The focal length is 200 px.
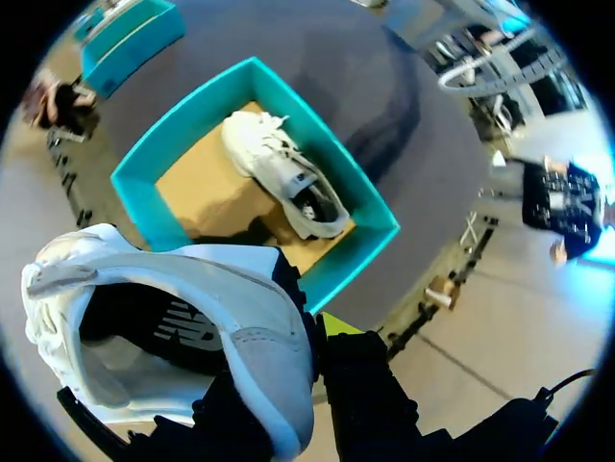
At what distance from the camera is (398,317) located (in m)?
1.396

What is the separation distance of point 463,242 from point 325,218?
1819mm

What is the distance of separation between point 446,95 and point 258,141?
2.271 ft

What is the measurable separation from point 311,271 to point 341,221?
0.142m

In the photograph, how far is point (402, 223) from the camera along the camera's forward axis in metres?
0.452

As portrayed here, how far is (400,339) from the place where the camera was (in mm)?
1362

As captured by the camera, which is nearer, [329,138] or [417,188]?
[329,138]

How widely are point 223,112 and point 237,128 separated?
0.078 meters

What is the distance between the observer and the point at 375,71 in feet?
1.338

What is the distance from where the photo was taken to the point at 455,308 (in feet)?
3.992

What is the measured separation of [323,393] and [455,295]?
1.304 meters

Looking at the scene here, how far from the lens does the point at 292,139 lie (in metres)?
0.363

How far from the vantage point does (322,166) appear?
1.176 ft

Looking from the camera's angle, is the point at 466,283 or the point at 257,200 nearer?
the point at 257,200

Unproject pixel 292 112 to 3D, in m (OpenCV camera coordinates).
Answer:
(-0.021, -0.197, 0.282)

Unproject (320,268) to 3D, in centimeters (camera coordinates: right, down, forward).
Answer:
(2.7, 6.1, 37.8)

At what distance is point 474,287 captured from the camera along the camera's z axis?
48.80 inches

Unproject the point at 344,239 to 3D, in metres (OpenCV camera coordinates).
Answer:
(0.079, 0.007, 0.410)

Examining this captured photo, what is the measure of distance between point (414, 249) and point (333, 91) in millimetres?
439

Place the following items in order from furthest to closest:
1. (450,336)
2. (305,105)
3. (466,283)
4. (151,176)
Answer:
1. (466,283)
2. (450,336)
3. (151,176)
4. (305,105)

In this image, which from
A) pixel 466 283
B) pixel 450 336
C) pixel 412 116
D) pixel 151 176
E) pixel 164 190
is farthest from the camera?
pixel 466 283

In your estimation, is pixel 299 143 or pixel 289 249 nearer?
pixel 299 143

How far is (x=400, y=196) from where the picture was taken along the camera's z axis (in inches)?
17.53
